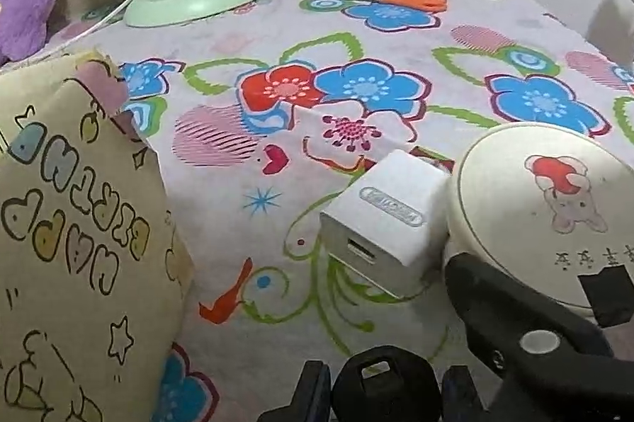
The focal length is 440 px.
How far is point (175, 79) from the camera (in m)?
0.258
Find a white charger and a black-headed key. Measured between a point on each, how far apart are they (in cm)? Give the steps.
White charger: pixel (386, 226), depth ~ 14.8 cm
Black-headed key: pixel (386, 395), depth ~ 11.8 cm
Gap in the image plane ~ 4.9 cm
Depth gap = 14.8 - 11.8 = 3.0 cm
Total distance = sqrt(gap in the image plane**2 + depth gap**2) = sqrt(4.9**2 + 3.0**2) = 5.7 cm
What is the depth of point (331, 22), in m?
0.317
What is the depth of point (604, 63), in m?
0.308
